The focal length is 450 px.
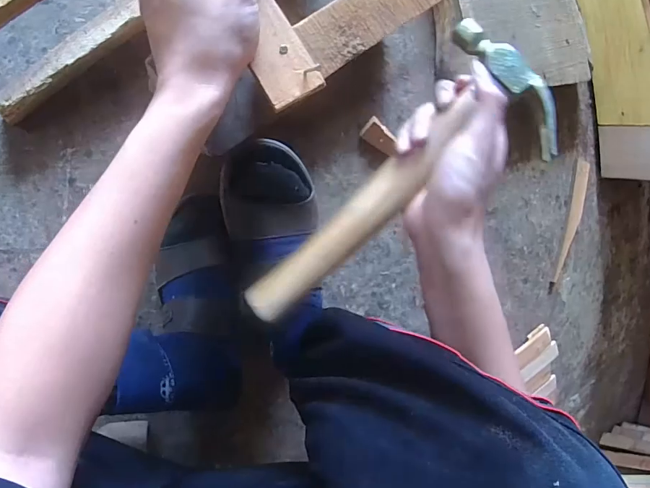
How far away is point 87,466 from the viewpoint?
343 mm

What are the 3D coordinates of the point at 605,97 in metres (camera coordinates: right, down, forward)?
(0.534, -0.254, 0.668)

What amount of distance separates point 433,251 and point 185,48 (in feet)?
0.69

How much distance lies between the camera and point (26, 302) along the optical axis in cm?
18.9

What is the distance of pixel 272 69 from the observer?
271 mm

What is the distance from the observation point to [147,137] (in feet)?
0.74

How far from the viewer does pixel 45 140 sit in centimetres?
44.1

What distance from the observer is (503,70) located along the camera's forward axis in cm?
30.7

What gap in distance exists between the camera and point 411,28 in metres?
0.56

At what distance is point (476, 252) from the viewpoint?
30.4 cm

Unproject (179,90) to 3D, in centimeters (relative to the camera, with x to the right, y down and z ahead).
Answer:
(-7.9, -8.7, 23.0)

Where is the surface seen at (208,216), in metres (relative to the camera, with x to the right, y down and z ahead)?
(-0.123, -0.029, 0.461)

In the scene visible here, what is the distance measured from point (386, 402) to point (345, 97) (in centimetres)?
40.6

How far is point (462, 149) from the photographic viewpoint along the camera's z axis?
29.4 centimetres
